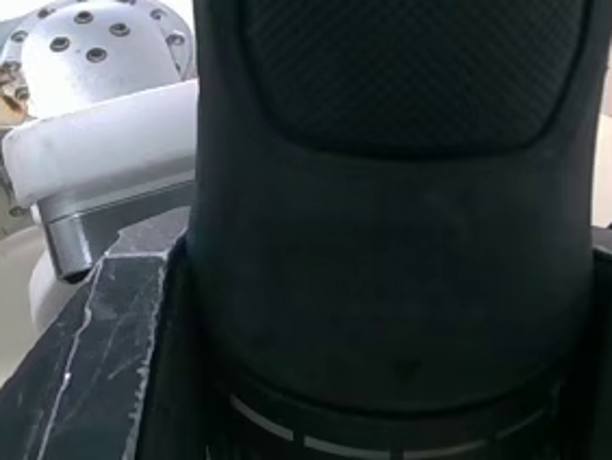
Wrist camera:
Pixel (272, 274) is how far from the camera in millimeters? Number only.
70

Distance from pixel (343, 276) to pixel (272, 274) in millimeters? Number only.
6

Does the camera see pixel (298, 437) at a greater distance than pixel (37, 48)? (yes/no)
No

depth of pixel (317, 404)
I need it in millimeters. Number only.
75

